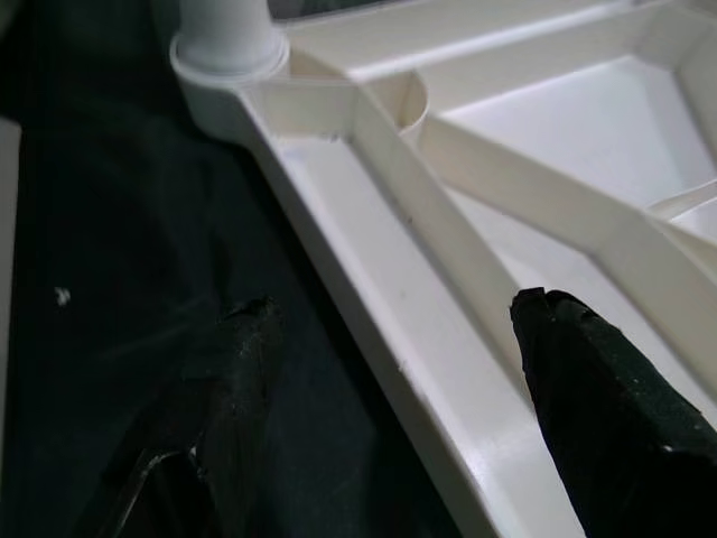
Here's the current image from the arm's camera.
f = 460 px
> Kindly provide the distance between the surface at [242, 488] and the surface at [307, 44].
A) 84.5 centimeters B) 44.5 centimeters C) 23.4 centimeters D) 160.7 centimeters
C)
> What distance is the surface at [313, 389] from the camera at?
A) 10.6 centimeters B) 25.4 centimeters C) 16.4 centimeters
C)
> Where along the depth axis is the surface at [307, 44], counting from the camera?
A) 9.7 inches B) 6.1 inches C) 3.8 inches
A)
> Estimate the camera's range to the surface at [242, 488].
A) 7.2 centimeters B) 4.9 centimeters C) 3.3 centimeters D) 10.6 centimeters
A)
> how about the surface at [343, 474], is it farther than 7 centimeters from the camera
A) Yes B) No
A)
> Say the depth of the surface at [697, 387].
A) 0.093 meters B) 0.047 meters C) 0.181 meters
C)
